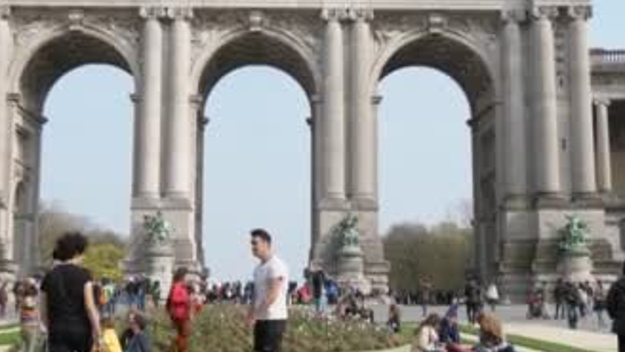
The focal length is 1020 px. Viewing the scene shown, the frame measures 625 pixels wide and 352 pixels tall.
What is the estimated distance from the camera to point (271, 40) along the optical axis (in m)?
57.9

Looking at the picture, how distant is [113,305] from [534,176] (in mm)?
24769

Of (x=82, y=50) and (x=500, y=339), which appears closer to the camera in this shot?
(x=500, y=339)

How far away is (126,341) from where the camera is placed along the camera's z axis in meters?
20.8

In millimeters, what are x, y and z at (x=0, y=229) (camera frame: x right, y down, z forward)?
(-16881, 2887, 55253)

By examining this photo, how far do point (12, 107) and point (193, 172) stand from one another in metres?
10.7

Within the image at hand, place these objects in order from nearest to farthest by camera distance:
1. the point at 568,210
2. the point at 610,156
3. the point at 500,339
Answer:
the point at 500,339 < the point at 568,210 < the point at 610,156

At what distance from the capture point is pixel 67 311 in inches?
465

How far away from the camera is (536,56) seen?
2223 inches

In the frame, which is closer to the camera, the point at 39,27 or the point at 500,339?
the point at 500,339

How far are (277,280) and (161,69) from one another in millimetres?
44280

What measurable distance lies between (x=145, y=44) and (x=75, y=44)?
19.9 ft

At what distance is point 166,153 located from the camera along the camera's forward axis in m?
55.6

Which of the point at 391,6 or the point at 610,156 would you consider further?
the point at 610,156

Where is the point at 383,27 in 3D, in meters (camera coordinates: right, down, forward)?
(4.03, -8.38, 57.45)

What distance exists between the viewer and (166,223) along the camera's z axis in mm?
52939

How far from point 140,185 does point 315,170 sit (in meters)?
9.97

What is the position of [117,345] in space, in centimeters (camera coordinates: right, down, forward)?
(-350, 304, 1837)

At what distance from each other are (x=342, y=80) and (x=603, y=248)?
16721 millimetres

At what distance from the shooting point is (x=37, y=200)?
63585 mm

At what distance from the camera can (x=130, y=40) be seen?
57.2 metres

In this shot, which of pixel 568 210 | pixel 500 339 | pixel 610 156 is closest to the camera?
pixel 500 339

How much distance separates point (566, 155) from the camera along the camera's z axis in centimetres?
5652
